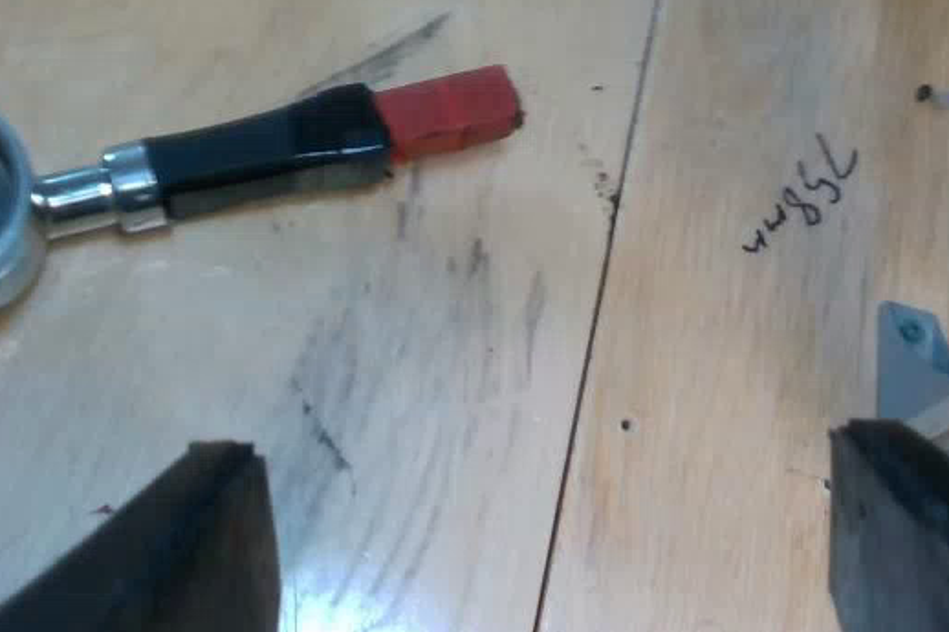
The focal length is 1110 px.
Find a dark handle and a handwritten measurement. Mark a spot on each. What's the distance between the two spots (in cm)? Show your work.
Dark handle: at (327, 141), depth ≈ 34.1 cm
Handwritten measurement: at (790, 204), depth ≈ 40.5 cm
Difference across the image ≈ 15.8 cm
Depth difference = 40.5 - 34.1 = 6.4 cm
Total distance = √(difference across the image² + depth difference²) = √(15.8² + 6.4²) = 17.0 cm
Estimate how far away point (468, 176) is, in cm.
37.8
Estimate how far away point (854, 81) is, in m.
0.44
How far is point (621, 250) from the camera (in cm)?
37.9
